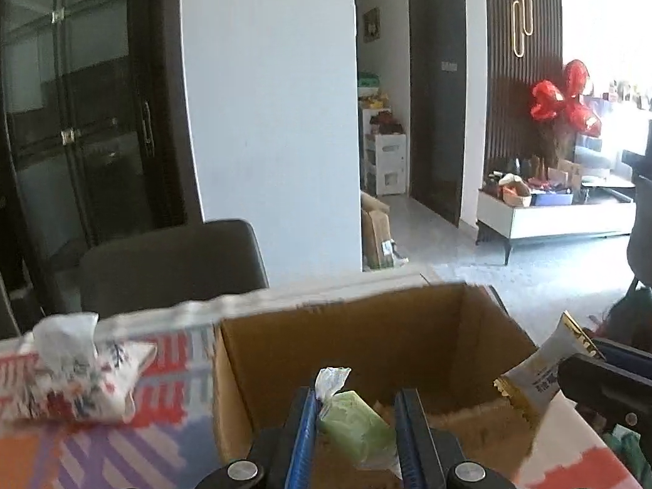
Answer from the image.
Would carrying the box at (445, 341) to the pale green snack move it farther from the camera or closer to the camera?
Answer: Closer
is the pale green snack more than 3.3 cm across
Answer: No
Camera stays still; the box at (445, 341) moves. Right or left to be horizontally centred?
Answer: Left
